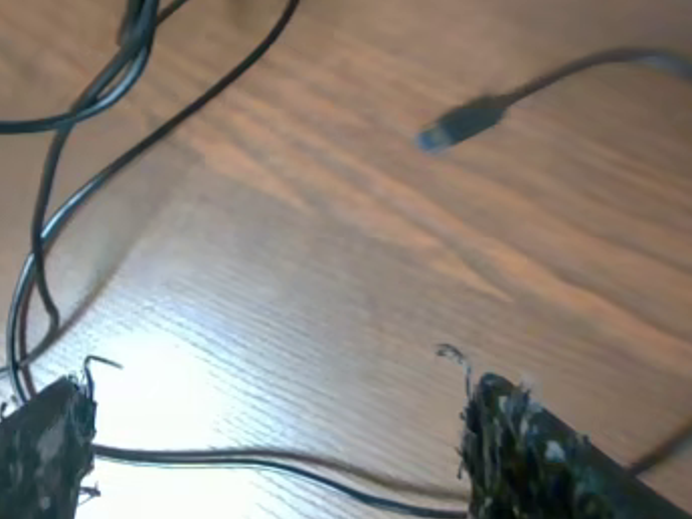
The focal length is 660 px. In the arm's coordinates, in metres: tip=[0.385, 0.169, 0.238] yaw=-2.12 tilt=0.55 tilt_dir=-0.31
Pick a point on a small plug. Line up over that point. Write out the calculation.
Small plug: pixel (473, 115)
Where the gripper would land: (333, 330)
Offset right in the picture: about 0.070 m
Offset up in the picture: about 0.107 m
Picture right, in the arm's axes = (cos(yaw), sin(yaw)) = (cos(-2.12), sin(-2.12)) = (-0.522, -0.853)
Picture up, in the arm's axes = (-sin(yaw), cos(yaw)) = (0.853, -0.522)
Move = offset right * picture right + offset up * picture up = 0.070 * (-0.522, -0.853) + 0.107 * (0.853, -0.522) = (0.055, -0.116) m
Target = tip + move = (0.385, 0.169) + (0.055, -0.116) = (0.440, 0.053) m
Length of the move = sqrt(0.055^2 + (-0.116)^2) = 0.128 m
Lined up before moving (within 0.02 m)? 0.128 >= 0.02, so no
